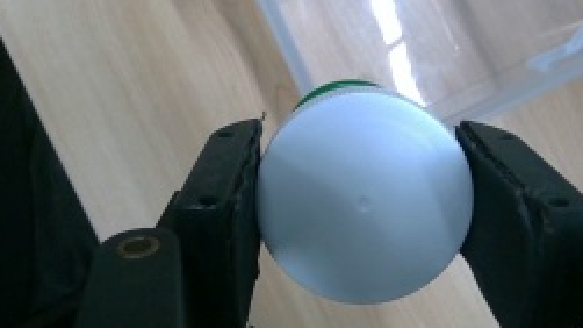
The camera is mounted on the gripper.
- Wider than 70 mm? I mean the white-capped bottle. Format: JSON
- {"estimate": false}
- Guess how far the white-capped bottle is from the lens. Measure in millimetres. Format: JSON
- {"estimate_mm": 85}
